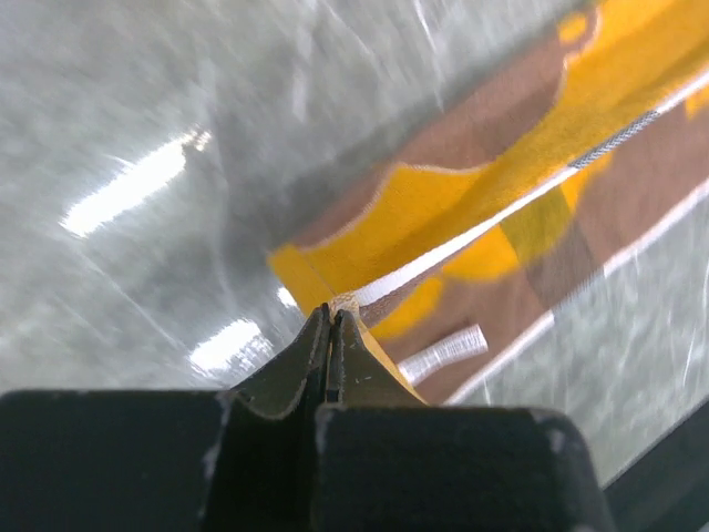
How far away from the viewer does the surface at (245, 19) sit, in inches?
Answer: Maybe 7.9 inches.
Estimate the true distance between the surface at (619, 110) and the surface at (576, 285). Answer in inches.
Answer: Around 4.3 inches.
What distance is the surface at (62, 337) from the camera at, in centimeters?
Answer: It's 20.8 centimeters away.
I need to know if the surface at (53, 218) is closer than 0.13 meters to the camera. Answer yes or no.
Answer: No.
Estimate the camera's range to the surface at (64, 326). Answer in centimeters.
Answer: Depth: 20.7 centimeters.
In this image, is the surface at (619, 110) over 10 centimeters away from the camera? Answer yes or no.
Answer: Yes.
